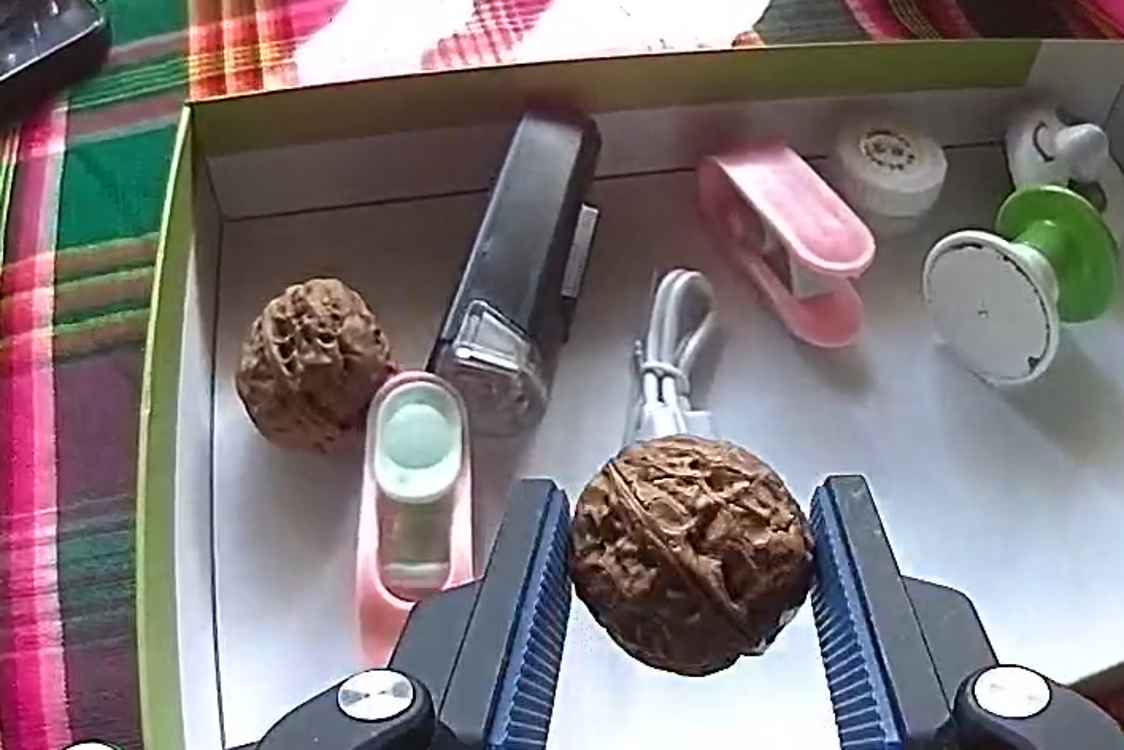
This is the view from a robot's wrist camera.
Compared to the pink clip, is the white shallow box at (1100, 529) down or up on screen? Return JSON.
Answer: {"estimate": "down"}
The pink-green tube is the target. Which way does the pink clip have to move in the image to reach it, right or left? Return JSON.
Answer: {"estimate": "left"}
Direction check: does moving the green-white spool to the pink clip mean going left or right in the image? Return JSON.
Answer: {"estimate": "left"}
